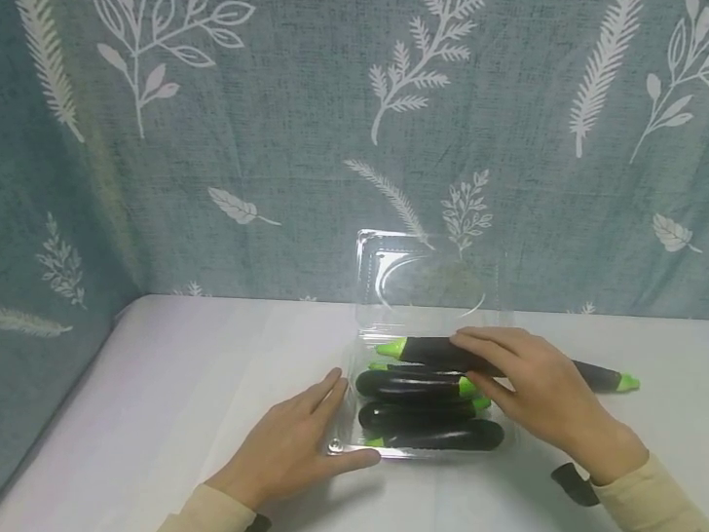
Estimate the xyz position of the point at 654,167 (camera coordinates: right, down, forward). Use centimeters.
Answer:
(39.1, -14.3, 57.4)

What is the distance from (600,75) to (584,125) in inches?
2.51

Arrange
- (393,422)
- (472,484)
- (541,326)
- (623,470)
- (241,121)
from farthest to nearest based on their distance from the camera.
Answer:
(541,326) → (241,121) → (393,422) → (472,484) → (623,470)

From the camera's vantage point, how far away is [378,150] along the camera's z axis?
2.068 feet

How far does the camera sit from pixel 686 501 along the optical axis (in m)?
0.35

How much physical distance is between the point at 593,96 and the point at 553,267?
0.27 meters

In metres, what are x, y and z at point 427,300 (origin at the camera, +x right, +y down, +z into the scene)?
(0.115, 0.060, 0.732)

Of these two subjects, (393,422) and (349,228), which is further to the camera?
(349,228)

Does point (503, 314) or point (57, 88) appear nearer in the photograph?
point (57, 88)

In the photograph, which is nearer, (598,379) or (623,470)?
(623,470)

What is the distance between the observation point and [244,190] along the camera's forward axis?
67.8 cm

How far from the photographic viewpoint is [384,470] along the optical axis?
1.769ft

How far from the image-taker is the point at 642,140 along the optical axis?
1.819ft

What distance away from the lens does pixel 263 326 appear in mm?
740

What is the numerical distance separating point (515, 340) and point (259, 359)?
1.262ft

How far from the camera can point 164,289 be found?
800 millimetres

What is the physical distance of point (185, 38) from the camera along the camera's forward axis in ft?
1.88

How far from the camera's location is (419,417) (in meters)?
0.56

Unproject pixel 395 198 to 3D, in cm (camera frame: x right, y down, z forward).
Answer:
(5.8, -10.5, 66.5)

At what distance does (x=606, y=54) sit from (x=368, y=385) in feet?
1.70

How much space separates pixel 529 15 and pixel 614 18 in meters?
0.09

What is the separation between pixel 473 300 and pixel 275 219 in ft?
1.07

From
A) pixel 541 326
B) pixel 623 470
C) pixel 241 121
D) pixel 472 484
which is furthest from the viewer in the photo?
pixel 541 326
